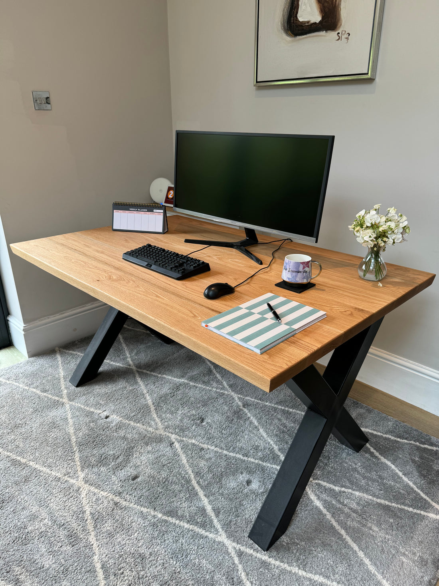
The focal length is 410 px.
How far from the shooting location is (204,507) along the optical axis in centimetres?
137

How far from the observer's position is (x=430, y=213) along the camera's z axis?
65.1 inches

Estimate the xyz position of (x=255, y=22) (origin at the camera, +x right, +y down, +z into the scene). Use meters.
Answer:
(0.17, -1.28, 1.94)

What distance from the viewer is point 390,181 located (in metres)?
1.73

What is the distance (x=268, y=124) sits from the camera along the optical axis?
207 cm

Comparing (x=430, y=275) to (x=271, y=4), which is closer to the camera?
(x=430, y=275)

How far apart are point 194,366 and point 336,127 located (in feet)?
4.39

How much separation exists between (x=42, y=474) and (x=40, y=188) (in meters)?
1.36

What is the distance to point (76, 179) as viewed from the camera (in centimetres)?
222

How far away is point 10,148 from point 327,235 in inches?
62.1

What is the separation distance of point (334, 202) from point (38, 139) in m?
1.48

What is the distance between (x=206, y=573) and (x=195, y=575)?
0.03 metres

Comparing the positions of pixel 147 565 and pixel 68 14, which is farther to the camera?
pixel 68 14

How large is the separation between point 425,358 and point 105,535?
1.47 metres

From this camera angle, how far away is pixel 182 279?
1409 millimetres

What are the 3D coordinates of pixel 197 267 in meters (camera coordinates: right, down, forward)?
(-0.08, -0.09, 1.46)

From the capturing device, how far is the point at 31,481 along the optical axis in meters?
1.48

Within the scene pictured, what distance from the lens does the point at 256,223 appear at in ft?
5.39

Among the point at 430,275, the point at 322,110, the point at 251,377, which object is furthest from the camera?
the point at 322,110

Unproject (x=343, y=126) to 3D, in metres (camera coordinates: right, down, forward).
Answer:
(0.55, -0.73, 1.81)

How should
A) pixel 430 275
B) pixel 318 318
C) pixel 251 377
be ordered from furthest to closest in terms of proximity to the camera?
pixel 430 275
pixel 318 318
pixel 251 377

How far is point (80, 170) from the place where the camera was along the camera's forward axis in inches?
87.6

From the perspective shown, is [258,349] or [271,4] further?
[271,4]
